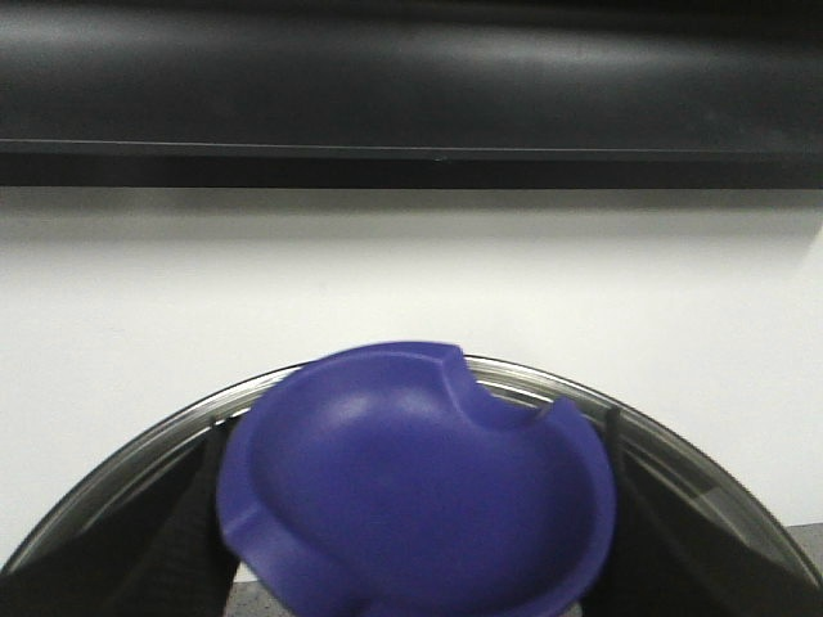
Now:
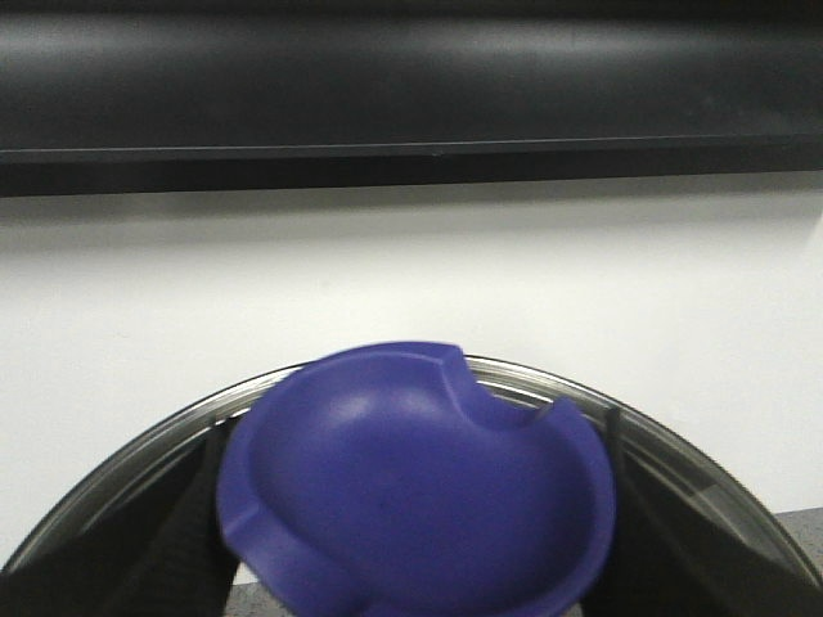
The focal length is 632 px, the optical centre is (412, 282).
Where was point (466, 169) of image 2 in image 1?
[467, 175]
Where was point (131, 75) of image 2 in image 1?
[135, 69]
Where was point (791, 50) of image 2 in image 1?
[795, 69]
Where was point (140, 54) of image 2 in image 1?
[145, 48]
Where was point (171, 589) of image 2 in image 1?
on the gripper
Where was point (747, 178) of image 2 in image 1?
[747, 194]
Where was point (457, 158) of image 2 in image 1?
[458, 164]
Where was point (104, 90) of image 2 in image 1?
[107, 83]
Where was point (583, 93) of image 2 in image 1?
[586, 103]
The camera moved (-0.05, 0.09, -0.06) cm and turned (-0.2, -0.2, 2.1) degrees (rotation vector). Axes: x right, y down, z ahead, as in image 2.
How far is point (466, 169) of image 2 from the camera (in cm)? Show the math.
In image 1: (467, 175)
Lens distortion: small
With the camera's turn undone = (467, 175) rotated by (0.2, 0.2, -2.1) degrees = (465, 171)
Shift in y = 171 - 169 = 2 px, too small to triangulate
Depth by eye: about 33.8 cm
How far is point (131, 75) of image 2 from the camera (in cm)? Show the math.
In image 1: (135, 69)
Lens distortion: small
With the camera's turn undone = (135, 69) rotated by (0.2, 0.2, -2.1) degrees = (130, 77)
Shift in y = 77 - 75 = 2 px, too small to triangulate
Depth by eye: about 31.5 cm
